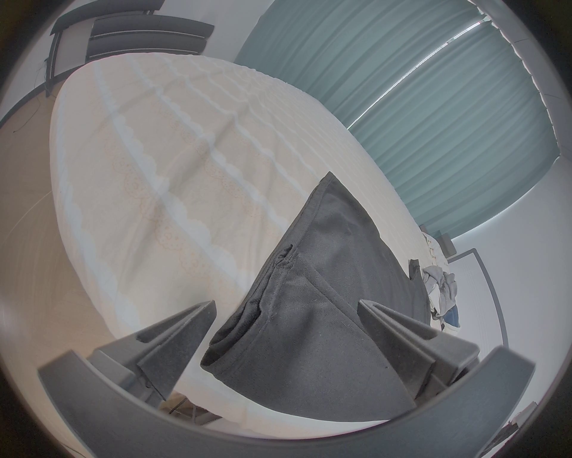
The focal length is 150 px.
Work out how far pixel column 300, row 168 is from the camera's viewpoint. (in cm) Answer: 25.2 centimetres
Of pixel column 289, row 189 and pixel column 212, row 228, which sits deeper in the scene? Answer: pixel column 289, row 189
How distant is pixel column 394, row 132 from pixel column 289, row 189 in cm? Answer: 159.8 centimetres
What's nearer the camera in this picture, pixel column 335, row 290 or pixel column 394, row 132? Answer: pixel column 335, row 290
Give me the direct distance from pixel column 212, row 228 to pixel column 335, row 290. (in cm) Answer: 14.1 centimetres
